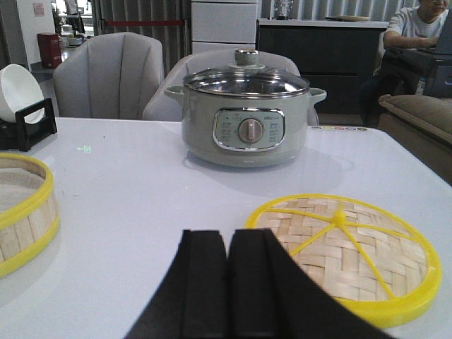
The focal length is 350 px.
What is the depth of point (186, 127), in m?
0.635
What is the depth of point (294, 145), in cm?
62.1
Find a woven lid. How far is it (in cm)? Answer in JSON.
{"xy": [352, 251], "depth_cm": 36.9}
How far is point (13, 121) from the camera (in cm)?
67.3
